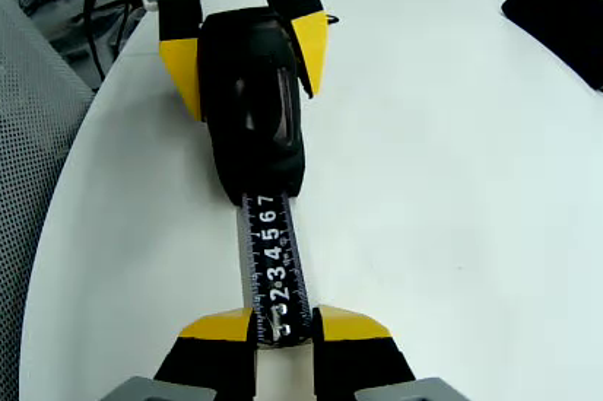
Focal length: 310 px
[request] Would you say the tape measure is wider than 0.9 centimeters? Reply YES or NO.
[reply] YES
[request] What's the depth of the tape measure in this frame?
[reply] 12.4 centimeters
